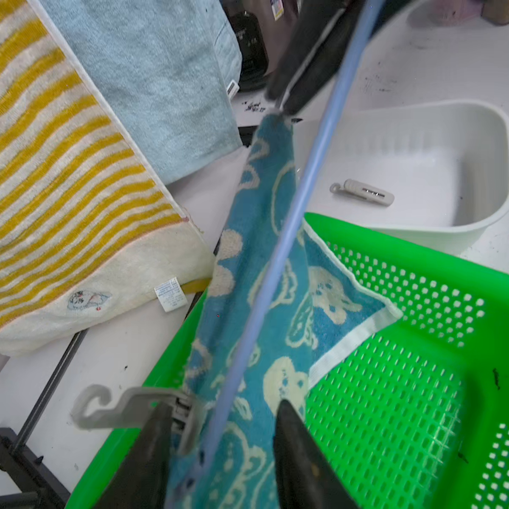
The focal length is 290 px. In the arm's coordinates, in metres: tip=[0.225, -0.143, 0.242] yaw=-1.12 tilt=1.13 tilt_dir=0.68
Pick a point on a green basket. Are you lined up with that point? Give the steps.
Green basket: at (473, 410)
Going straight down, the gripper lands at: (328, 444)
Gap right in the image ≈ 0.120 m
Gap up in the image ≈ 0.020 m
Image right, in the arm's axes = (cos(yaw), sin(yaw)) = (cos(-1.12), sin(-1.12)) = (0.436, -0.900)
Image up, in the arm's axes = (-sin(yaw), cos(yaw)) = (0.900, 0.436)
Move = gap right × image right + gap up × image up = 0.120 × (0.436, -0.900) + 0.020 × (0.900, 0.436) = (0.070, -0.099) m
New position = tip + move = (0.225, -0.143) + (0.070, -0.099) = (0.295, -0.242) m
Length of the move = √(0.070² + (-0.099)²) = 0.121 m
Lined up (within 0.02 m)? 0.121 ≥ 0.02, so no
